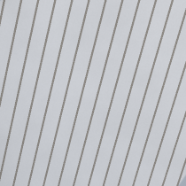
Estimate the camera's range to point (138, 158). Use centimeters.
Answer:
34.3 centimeters.
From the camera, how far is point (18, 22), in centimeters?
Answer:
31.7 centimeters.
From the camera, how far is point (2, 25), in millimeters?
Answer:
317 millimeters.
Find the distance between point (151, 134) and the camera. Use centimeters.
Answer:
33.8 centimeters.
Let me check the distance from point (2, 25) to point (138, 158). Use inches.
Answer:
4.4 inches.
